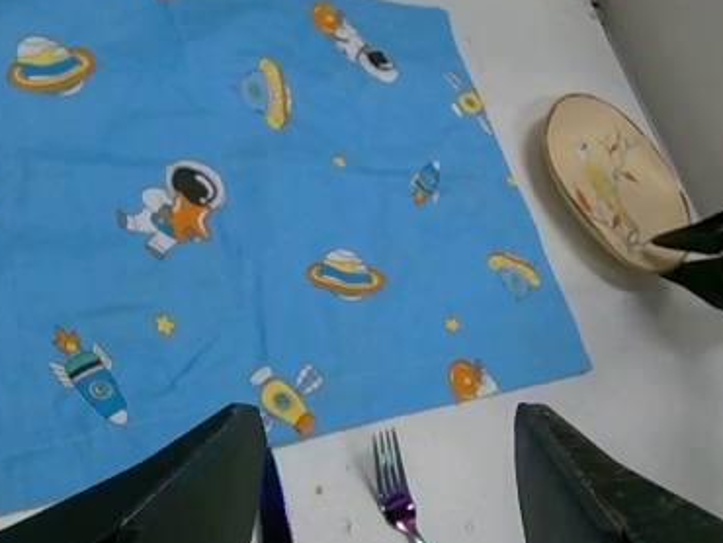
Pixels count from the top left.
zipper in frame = No
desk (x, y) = (x=663, y=420)
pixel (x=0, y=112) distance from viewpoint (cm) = 43
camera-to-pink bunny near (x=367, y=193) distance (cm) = Pink bunny not visible
